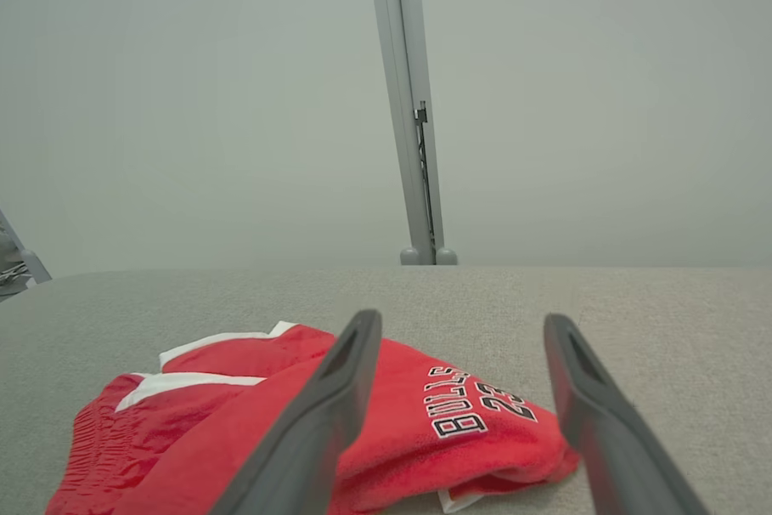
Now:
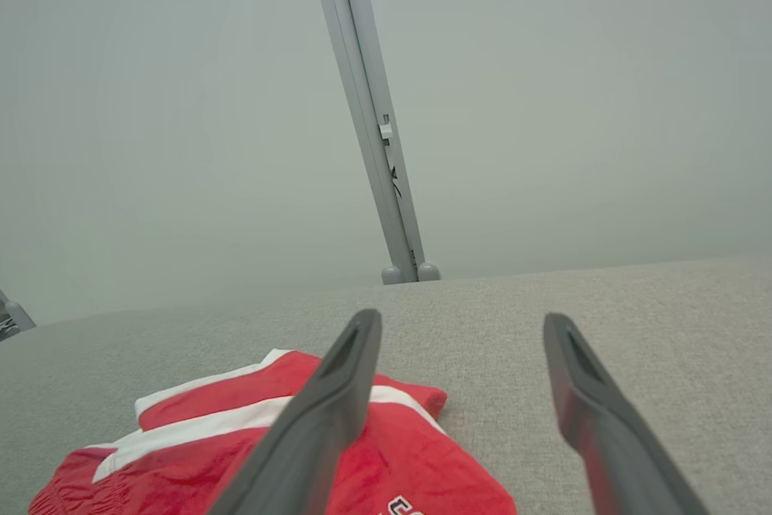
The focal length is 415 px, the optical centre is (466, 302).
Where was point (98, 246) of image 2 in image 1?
[122, 203]
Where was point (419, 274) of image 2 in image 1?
[437, 258]
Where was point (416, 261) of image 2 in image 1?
[435, 245]
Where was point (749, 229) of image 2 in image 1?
[761, 243]
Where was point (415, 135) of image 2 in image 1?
[447, 128]
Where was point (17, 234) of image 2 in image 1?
[40, 184]
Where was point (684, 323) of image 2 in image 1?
[703, 325]
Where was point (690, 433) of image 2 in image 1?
[706, 422]
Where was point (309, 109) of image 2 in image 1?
[348, 87]
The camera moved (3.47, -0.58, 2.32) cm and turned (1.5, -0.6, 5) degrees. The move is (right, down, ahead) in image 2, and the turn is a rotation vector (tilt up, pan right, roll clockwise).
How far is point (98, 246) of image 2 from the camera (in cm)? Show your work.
Same point in image 1: (122, 203)
Lens distortion: too large to triangulate
Estimated depth ≈ 81.9 cm
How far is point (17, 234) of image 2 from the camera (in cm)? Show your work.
Same point in image 1: (40, 184)
Lens distortion: too large to triangulate
Estimated depth ≈ 82.6 cm
